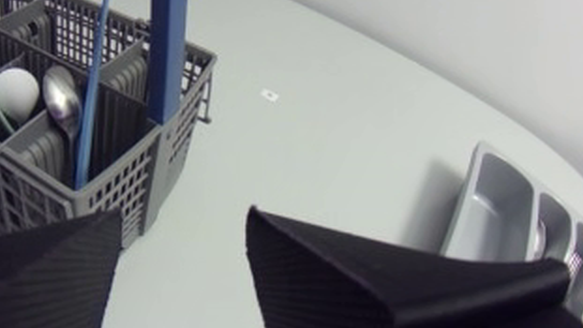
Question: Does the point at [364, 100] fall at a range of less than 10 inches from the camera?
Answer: No

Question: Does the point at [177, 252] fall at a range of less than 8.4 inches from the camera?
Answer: No

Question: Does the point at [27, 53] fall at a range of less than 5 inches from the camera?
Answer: No

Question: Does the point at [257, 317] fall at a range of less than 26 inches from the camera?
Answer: Yes

